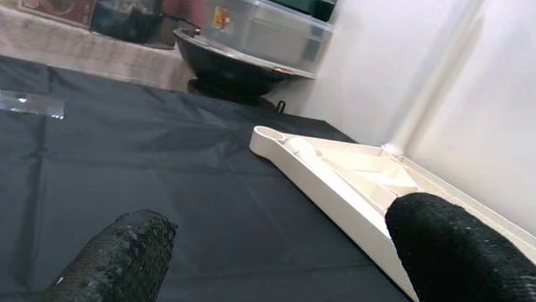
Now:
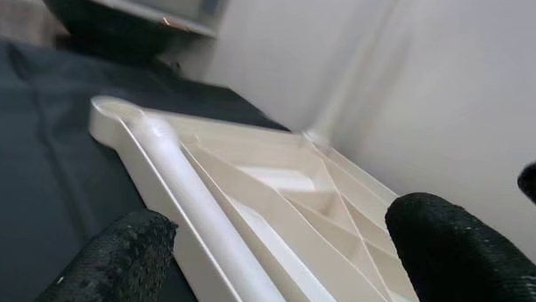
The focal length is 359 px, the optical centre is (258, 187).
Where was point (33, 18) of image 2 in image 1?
[165, 67]
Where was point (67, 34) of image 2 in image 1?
[196, 79]
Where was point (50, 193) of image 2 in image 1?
[247, 194]
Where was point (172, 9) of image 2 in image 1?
[280, 57]
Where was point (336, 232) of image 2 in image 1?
hidden
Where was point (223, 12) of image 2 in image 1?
[320, 58]
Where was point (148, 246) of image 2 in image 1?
on the gripper
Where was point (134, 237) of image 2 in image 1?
on the gripper
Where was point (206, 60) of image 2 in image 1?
[303, 97]
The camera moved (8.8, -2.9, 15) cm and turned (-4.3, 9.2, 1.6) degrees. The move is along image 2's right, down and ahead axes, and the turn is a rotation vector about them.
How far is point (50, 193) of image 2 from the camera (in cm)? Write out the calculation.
Same point in image 1: (247, 194)
Lens distortion: small
Corrected for the turn = (247, 194) rotated by (4.3, -9.2, -1.6) degrees = (188, 168)
Disparity in x = 188 − 50 = 138 px
Pixels from centre = 188 − 258 = -70 px
Depth = (focal length × move right − pixels from centre × move ahead) ÷ disparity = (359 × 8.8 − (-70) × 15) ÷ 138 = (3159.2 − (-1050)) ÷ 138 = 4209.2 ÷ 138 = 30.5 cm
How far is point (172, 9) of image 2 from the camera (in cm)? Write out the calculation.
Same point in image 1: (280, 57)
Lens distortion: small
Corrected for the turn = (280, 57) rotated by (4.3, -9.2, -1.6) degrees = (218, 25)
Disparity in x = 218 − 172 = 46 px
Pixels from centre = 218 − 258 = -40 px
Depth = (focal length × move right − pixels from centre × move ahead) ÷ disparity = (359 × 8.8 − (-40) × 15) ÷ 46 = (3159.2 − (-600)) ÷ 46 = 3759.2 ÷ 46 = 81.7 cm
